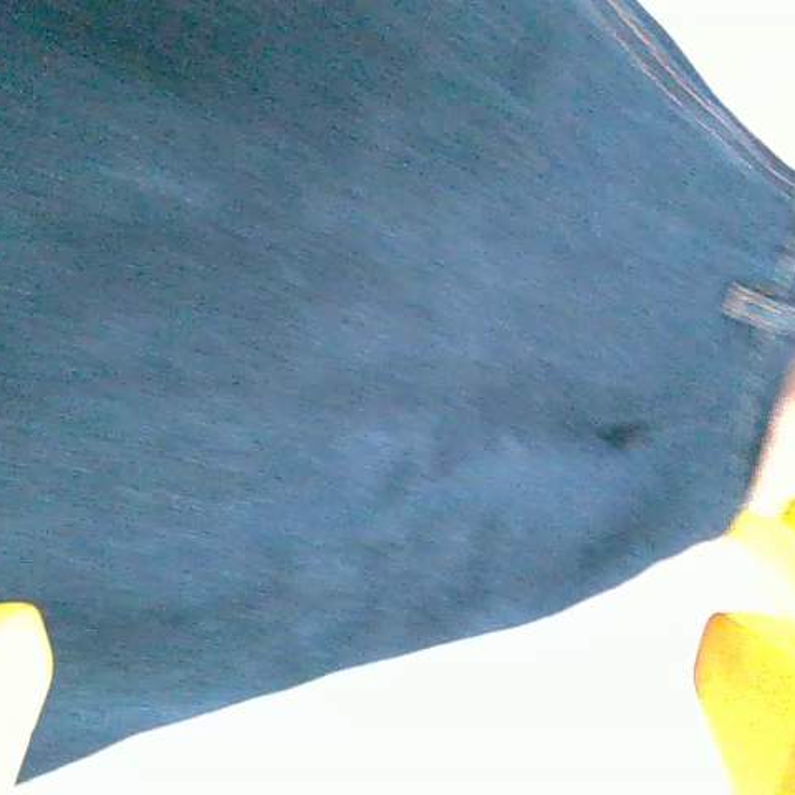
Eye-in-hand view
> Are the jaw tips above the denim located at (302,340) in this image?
No
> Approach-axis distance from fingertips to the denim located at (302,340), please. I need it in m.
~0.099 meters
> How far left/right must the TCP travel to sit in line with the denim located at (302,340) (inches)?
Left 0.8 inches
